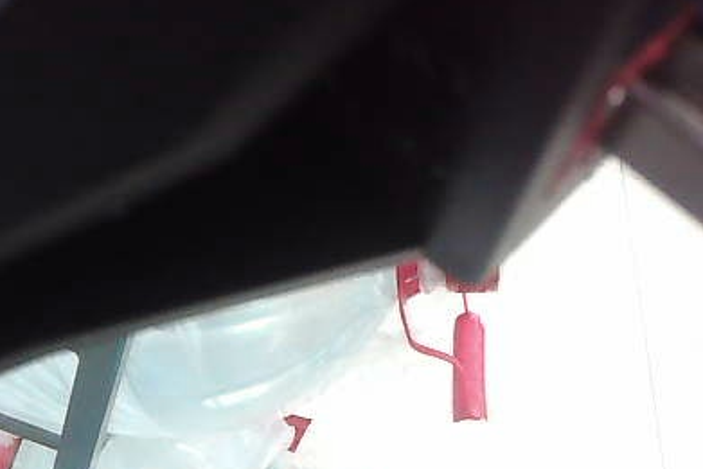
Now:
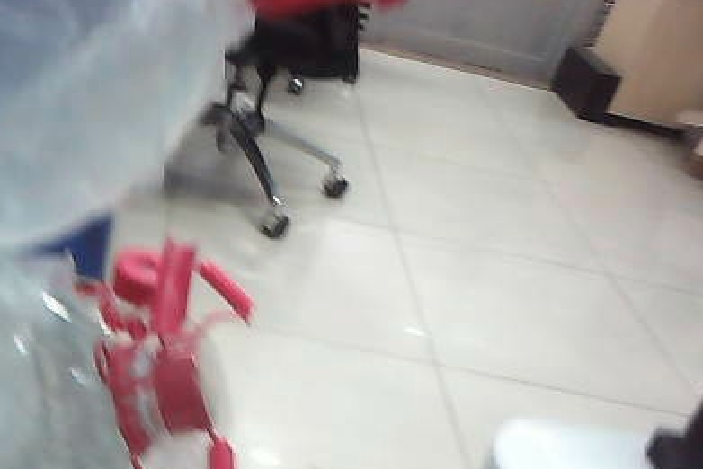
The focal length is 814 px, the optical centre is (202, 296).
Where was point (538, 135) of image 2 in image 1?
out of view
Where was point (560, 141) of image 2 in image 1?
out of view
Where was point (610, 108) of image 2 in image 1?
out of view
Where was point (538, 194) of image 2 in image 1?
out of view
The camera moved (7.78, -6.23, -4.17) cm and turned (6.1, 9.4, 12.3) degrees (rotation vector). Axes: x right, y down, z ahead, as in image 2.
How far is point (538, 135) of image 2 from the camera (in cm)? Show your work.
In image 1: out of view, so can't triangulate
Depth ≈ 247.0 cm
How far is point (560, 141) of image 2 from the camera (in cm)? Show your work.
In image 1: out of view, so can't triangulate
Depth ≈ 246.0 cm
